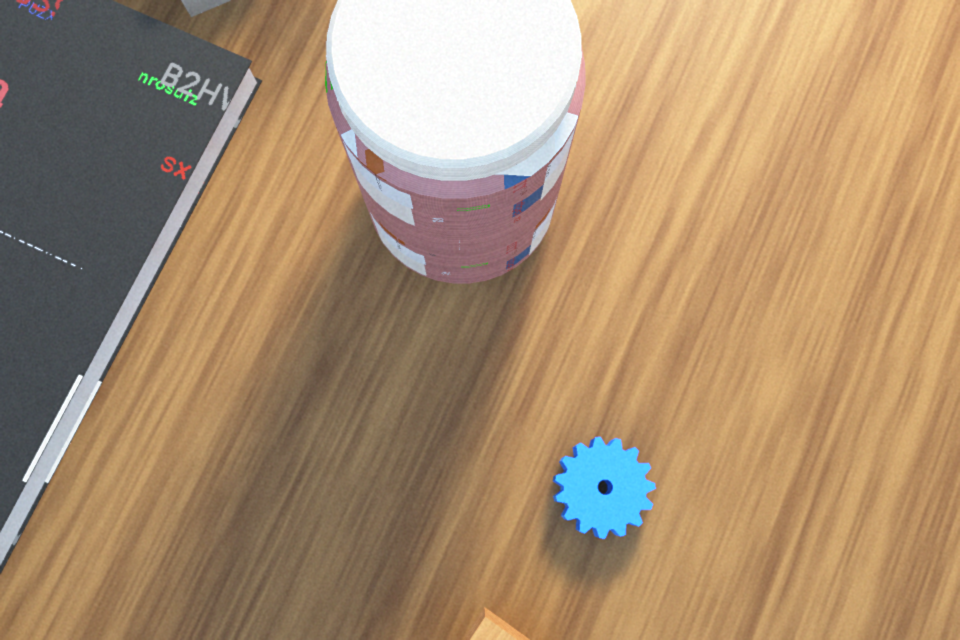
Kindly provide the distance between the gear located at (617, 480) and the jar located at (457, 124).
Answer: distance from the gear located at (617, 480) to the jar located at (457, 124) is roughly 6.7 inches
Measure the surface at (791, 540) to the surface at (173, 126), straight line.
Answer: The surface at (791, 540) and the surface at (173, 126) are 12.1 inches apart.
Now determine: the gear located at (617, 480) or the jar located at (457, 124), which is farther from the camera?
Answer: Of the two, the gear located at (617, 480) and the jar located at (457, 124), the farther is the gear.
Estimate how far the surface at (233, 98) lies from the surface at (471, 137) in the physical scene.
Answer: The Euclidean distance from the surface at (471, 137) to the surface at (233, 98) measures 7.0 inches.
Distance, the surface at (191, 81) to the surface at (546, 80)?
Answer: Measured in 3D, the distance from the surface at (191, 81) to the surface at (546, 80) is 7.7 inches.
